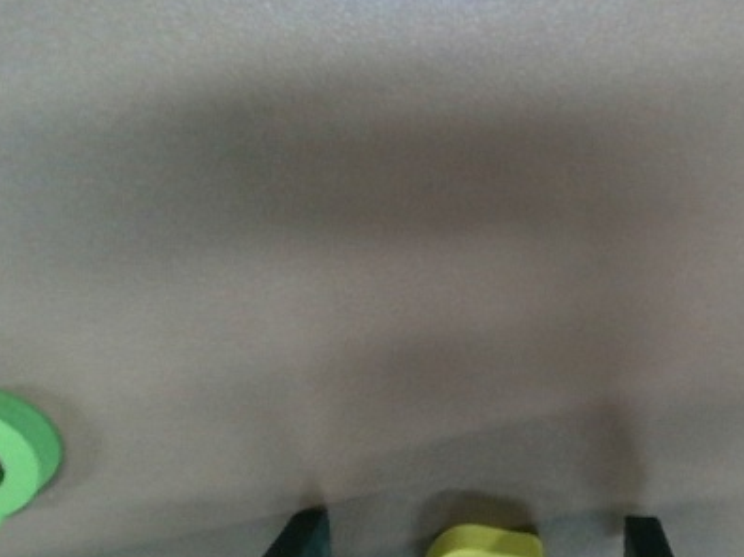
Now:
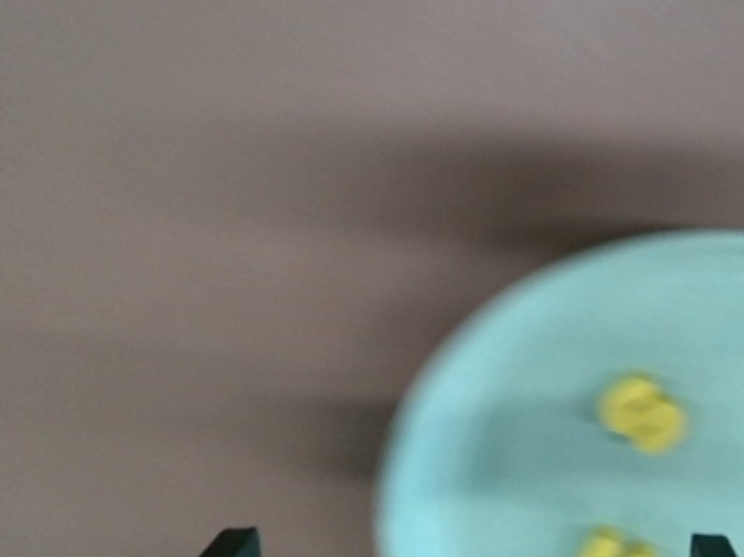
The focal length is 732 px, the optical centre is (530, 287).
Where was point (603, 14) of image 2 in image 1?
out of view
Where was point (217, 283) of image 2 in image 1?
out of view
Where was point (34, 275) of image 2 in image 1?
[698, 160]
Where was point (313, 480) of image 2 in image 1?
out of view
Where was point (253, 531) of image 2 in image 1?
on the gripper
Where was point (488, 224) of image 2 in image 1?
out of view
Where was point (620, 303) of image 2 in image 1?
out of view
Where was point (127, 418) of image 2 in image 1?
out of view
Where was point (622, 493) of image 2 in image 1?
out of view
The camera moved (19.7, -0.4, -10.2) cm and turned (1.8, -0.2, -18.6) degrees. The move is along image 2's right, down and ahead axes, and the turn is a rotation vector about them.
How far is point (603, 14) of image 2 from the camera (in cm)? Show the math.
Same point in image 1: out of view, so can't triangulate
Depth by eye ≈ 20.5 cm
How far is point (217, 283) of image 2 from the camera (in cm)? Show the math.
Same point in image 1: out of view, so can't triangulate
Depth by eye ≈ 23.3 cm
